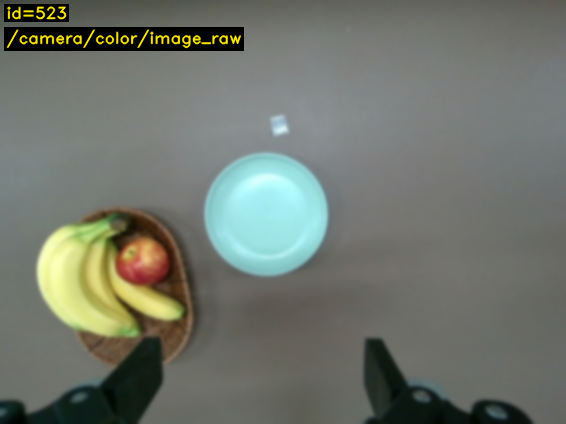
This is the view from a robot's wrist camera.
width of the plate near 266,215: 20.0 centimetres
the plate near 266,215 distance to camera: 56.9 centimetres
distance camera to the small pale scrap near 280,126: 56.1 centimetres
